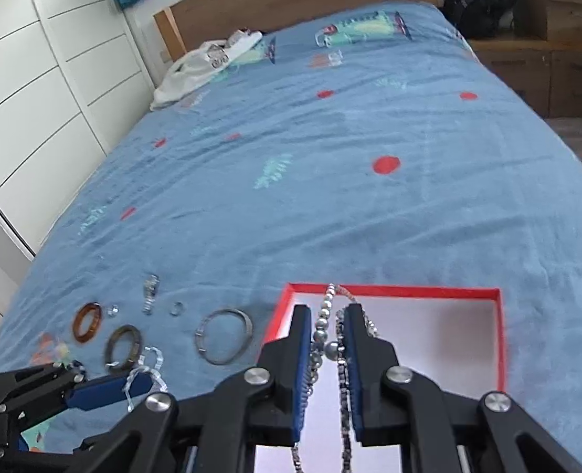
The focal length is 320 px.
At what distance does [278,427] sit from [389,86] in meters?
0.776

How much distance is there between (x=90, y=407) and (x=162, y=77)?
223.5 cm

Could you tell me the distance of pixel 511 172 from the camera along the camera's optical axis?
14.34 inches

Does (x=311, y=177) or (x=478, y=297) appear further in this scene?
(x=311, y=177)

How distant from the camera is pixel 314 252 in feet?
1.292

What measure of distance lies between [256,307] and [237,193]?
24.8 cm

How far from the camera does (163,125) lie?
3.568ft

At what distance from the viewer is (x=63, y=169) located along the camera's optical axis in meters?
1.258

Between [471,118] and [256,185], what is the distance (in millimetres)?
412

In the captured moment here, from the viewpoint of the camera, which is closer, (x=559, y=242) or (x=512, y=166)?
(x=559, y=242)

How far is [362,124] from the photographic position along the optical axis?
0.586 m

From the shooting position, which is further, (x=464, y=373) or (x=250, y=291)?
(x=250, y=291)

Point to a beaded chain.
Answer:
(332, 406)

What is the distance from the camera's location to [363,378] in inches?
3.09

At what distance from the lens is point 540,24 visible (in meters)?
0.905

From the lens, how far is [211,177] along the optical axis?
635 millimetres

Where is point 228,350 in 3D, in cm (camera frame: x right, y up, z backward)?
(-7.0, -12.4, -33.3)

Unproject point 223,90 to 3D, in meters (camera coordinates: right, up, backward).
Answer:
(-0.272, 0.555, -1.132)
